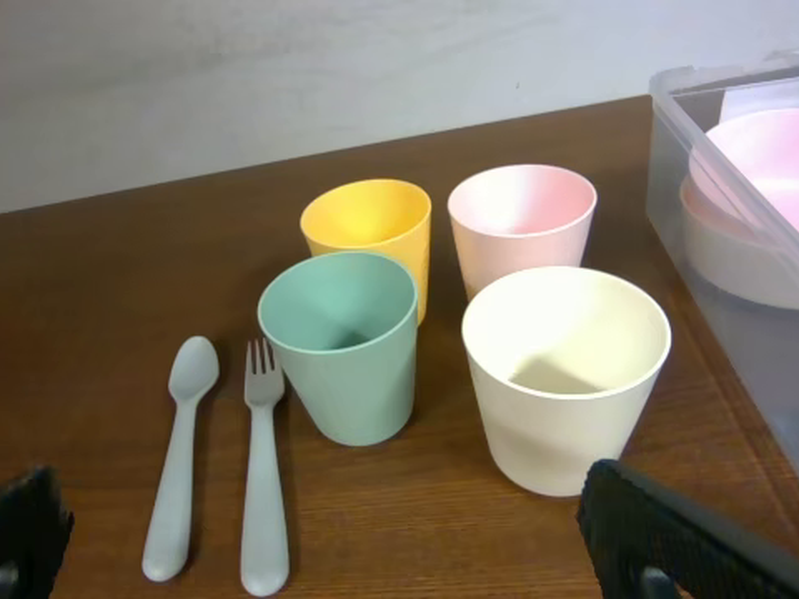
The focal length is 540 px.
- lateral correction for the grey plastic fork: left
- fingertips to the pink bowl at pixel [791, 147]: 40.8 cm
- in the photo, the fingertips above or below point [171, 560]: above
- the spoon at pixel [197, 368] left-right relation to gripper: left
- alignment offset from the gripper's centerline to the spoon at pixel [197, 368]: 8.7 cm left, 12.5 cm down
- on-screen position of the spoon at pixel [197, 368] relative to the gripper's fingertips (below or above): above
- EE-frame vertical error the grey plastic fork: 14.2 cm down
